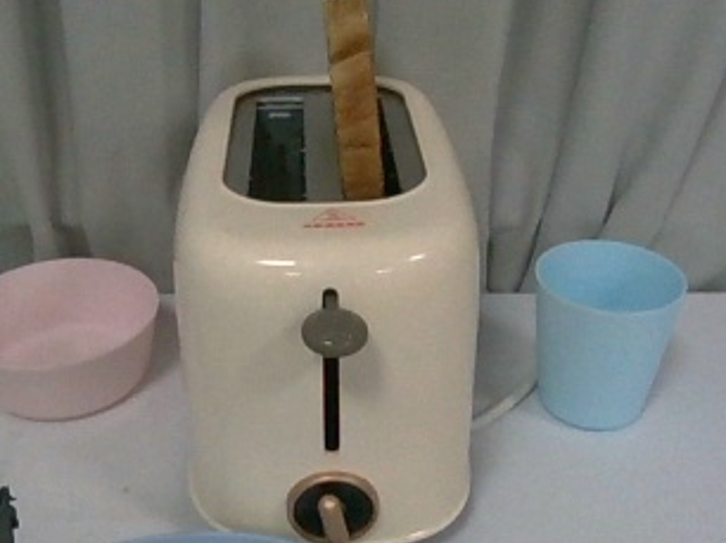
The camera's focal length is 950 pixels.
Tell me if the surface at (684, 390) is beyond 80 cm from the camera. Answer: No
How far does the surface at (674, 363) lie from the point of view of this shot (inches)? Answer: Around 22.5 in
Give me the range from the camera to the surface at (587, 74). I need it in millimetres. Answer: Around 541 mm
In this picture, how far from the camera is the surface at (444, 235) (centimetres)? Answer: Around 36.6 cm
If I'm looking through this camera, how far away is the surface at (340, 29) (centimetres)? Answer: Around 39.1 cm
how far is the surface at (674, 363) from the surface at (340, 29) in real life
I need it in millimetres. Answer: Around 307 mm
